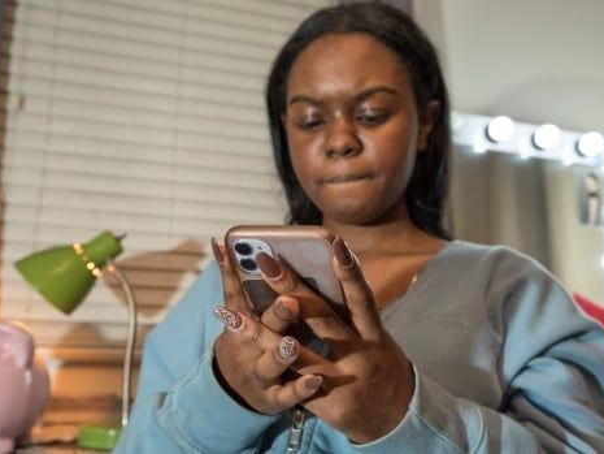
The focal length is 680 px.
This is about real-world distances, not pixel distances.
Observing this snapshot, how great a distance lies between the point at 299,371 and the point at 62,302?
0.81 metres

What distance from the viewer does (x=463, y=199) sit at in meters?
1.61

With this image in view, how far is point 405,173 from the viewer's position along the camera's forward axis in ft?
2.18

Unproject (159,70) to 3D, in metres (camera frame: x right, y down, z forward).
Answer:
(-0.30, -0.33, 1.46)

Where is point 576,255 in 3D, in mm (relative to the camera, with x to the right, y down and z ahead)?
(690, 72, 1705)

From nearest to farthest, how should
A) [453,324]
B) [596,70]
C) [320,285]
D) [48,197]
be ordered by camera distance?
[320,285] < [453,324] < [48,197] < [596,70]

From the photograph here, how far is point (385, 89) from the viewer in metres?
0.64

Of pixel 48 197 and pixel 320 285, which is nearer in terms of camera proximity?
pixel 320 285

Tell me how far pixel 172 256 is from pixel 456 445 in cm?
103

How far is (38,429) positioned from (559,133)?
4.53 feet

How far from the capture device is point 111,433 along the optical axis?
3.54 feet

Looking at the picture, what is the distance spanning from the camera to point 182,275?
1.42 metres

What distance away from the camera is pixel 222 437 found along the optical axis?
0.50 metres

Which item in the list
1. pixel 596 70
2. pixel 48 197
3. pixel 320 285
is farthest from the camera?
pixel 596 70

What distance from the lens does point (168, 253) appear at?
1.42 m

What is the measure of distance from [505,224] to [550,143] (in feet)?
0.88

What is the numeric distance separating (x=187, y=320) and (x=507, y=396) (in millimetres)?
306

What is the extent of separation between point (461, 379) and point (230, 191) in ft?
3.22

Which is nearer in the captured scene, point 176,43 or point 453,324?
point 453,324

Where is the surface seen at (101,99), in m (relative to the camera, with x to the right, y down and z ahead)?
(-0.41, -0.26, 1.41)

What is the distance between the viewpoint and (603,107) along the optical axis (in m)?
1.85

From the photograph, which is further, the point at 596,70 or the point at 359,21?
the point at 596,70

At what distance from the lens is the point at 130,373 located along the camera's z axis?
1203mm
